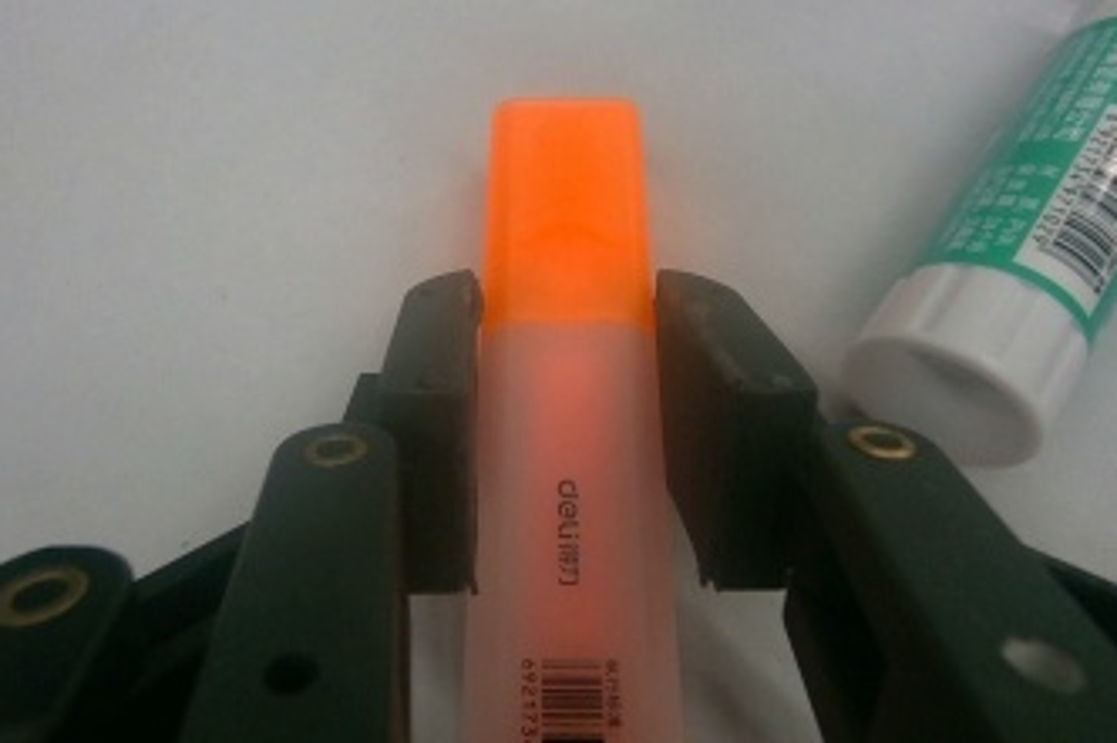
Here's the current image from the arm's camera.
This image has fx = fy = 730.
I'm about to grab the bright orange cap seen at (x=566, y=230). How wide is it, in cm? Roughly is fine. 2
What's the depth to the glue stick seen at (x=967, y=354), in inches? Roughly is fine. 3
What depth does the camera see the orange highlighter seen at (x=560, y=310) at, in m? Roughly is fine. 0.09
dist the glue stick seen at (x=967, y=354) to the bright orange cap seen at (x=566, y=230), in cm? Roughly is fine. 5
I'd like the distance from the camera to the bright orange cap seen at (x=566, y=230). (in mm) 96
